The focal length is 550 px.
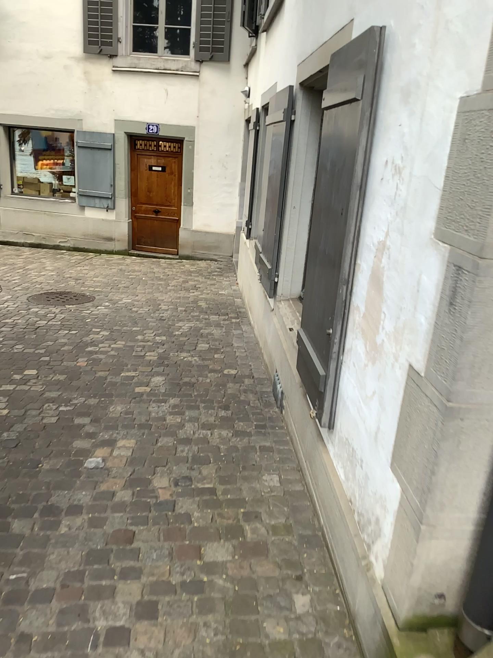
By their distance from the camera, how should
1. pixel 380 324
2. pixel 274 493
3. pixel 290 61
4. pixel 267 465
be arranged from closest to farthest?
pixel 380 324, pixel 274 493, pixel 267 465, pixel 290 61

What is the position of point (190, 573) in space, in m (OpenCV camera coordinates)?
(-0.20, 0.89, 1.92)

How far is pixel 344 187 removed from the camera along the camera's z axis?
2.05m

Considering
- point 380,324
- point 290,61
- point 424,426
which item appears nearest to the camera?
point 424,426

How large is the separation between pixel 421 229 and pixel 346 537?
1.12 meters

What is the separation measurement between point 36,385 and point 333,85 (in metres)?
2.66

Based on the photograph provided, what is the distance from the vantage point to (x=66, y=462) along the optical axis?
2670 millimetres

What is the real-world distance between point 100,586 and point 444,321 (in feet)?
4.72

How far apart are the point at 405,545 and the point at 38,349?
11.7ft

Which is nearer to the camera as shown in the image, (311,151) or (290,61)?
(311,151)

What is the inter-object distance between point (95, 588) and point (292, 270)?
238cm

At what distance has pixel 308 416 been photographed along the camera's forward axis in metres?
2.66

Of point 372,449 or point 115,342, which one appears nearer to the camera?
point 372,449

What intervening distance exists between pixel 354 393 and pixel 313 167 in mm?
1389

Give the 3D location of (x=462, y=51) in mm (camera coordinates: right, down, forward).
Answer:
(489, -610, 1232)

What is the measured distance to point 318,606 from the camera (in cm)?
179

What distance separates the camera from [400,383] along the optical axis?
1478mm

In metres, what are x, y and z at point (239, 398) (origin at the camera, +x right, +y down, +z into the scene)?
(-0.04, 0.50, 3.54)

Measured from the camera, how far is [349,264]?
2.02m

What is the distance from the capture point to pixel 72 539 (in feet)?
6.87

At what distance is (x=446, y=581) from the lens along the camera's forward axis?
1.38 metres

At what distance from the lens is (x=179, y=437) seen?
117 inches

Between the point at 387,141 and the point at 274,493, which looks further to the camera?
the point at 274,493
